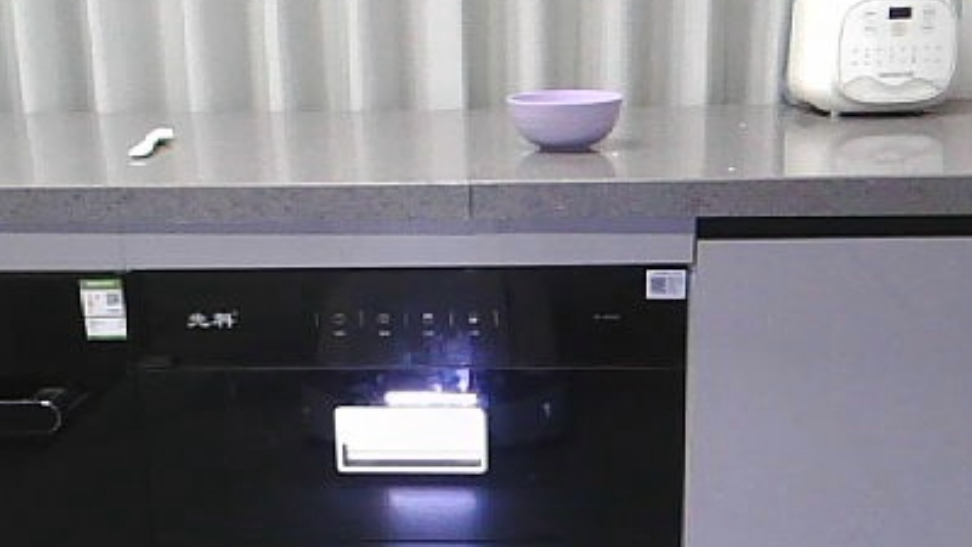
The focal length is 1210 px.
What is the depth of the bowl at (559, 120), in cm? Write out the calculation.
Real span ≈ 11.4 cm
Edge pixels: (513, 120), (616, 120)
Span in the image = 616 - 513 = 103 px
Distance from the camera = focal length · real span / span in the image = 1210 · 11.4 / 103 = 133.9 cm
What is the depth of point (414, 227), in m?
1.22
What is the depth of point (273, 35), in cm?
179.6
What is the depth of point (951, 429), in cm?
125.5
